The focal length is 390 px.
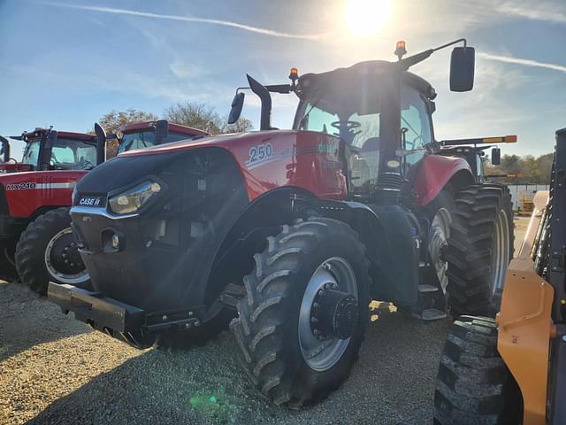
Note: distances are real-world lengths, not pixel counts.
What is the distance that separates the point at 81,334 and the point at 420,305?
10.8 ft

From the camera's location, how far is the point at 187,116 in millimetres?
26672

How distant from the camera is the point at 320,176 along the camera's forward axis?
3205mm

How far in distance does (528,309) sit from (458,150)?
20.6 feet

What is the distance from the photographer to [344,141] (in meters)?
3.58

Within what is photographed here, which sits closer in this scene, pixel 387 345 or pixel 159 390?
pixel 159 390

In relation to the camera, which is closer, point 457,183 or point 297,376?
point 297,376

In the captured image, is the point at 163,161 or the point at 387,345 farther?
the point at 387,345

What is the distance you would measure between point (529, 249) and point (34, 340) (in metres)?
4.19

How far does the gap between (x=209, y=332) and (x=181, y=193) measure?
4.54 ft

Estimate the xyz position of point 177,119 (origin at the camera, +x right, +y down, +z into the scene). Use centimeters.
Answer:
(-709, -620, 2638)

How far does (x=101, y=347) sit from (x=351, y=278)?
2.39m

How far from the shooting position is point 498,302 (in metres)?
4.36

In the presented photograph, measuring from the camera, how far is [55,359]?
3.35m

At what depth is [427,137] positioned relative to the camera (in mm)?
4836

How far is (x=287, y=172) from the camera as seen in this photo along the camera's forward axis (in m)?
2.95

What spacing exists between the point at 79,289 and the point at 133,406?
0.84 m

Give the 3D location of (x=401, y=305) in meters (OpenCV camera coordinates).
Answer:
(1.07, 0.84, 3.55)

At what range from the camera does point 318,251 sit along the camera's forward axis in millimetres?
2490

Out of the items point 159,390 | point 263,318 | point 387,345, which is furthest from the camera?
point 387,345

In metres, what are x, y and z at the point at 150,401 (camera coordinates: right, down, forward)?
(-0.88, 1.26, 2.63)

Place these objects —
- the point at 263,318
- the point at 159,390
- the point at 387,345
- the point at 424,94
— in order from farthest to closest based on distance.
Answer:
the point at 424,94 > the point at 387,345 > the point at 159,390 > the point at 263,318

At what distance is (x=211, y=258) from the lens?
8.15 feet
